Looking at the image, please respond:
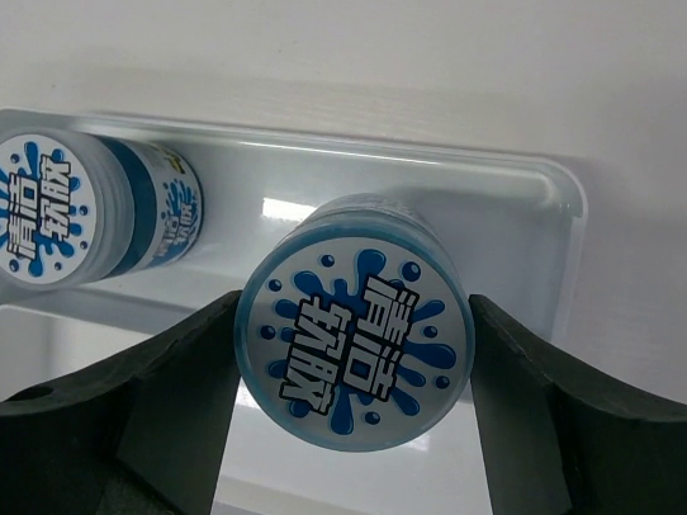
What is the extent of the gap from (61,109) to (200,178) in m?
0.093

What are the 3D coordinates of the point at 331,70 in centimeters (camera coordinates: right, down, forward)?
(-0.6, -8.8, 23.1)

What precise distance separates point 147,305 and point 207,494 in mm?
172

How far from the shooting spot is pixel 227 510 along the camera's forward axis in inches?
10.75

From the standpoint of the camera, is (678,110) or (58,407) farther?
(678,110)

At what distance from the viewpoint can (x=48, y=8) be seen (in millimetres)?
270

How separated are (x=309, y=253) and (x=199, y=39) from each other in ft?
0.581

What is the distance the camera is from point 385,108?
226 millimetres

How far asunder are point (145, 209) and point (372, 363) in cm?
13.2

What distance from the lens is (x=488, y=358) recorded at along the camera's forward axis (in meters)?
0.114

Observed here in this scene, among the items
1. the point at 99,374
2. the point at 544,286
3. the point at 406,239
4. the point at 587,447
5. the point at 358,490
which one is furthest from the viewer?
the point at 358,490

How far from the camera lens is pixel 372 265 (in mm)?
121

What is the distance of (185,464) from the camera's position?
0.340 feet

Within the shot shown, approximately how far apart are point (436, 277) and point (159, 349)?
0.064 m

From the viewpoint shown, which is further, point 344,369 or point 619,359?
point 619,359

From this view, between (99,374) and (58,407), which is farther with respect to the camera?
(99,374)

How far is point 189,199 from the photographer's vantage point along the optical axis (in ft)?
0.793

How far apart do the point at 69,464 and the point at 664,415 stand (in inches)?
2.99

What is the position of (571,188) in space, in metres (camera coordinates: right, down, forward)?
(0.099, -0.030, 0.209)

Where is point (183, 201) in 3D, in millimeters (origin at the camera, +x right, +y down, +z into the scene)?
(-75, -27, 237)

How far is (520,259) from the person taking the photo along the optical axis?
21.5cm

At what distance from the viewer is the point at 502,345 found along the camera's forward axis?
10.2 cm

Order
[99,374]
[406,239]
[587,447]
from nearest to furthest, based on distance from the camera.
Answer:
[587,447]
[99,374]
[406,239]
